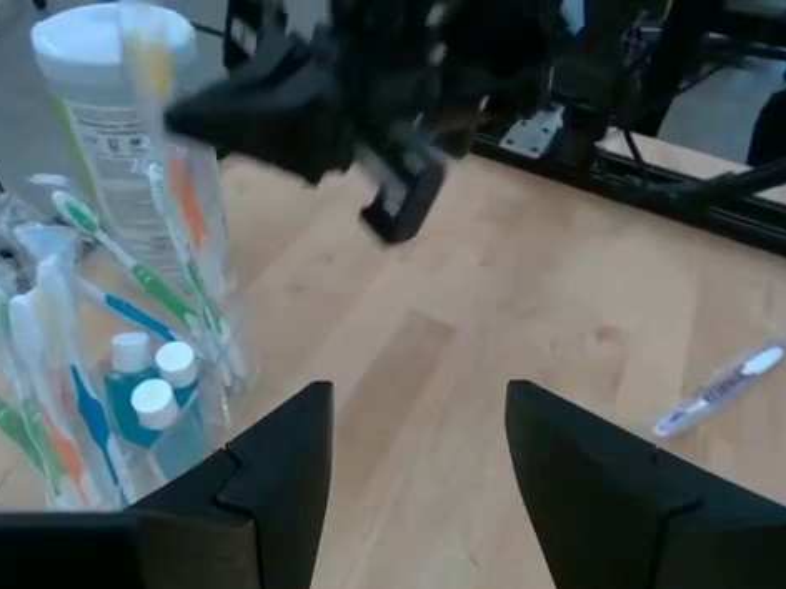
(1) Are my fingertips within 0.9m of the loose toothbrush at (721,391)? Write 1 for yes and 0 for no.
Solution: 1
